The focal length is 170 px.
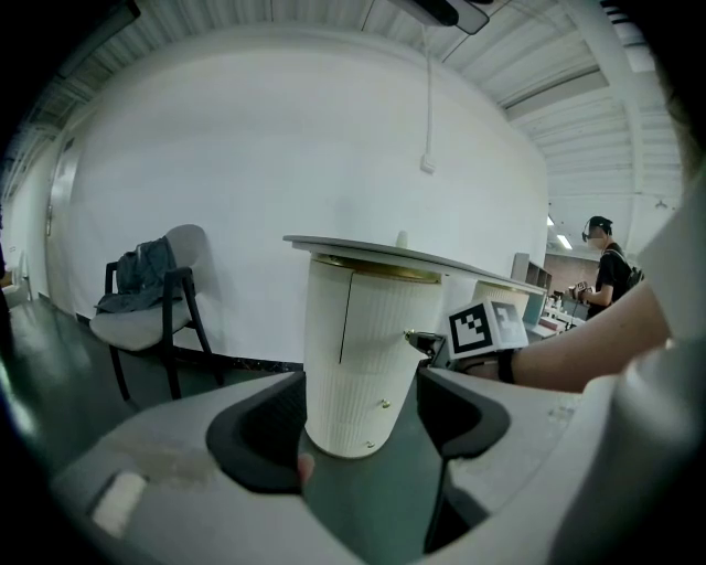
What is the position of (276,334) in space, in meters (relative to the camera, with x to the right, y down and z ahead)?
(-0.427, 0.253, 0.809)

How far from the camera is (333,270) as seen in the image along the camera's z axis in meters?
0.326

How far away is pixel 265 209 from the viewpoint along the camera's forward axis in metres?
0.658

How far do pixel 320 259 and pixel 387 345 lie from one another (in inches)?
9.11

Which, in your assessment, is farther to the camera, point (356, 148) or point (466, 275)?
point (356, 148)

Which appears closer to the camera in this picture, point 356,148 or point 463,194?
point 356,148

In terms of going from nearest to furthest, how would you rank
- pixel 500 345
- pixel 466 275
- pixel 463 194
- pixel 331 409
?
pixel 500 345 < pixel 466 275 < pixel 331 409 < pixel 463 194

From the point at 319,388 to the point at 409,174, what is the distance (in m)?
1.043

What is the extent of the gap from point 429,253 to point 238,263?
3.325 feet

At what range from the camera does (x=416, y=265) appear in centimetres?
23.7

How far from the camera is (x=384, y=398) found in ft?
1.254

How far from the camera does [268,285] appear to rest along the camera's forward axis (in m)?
0.745

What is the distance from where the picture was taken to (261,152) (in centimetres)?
58.4

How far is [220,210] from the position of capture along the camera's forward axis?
1.972 feet

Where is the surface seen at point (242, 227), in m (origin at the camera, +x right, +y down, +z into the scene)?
(-0.529, -0.274, 0.650)

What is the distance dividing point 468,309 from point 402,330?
0.544 ft

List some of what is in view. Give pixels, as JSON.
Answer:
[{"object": "chair", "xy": [149, 320]}]

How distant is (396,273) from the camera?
29.2 cm
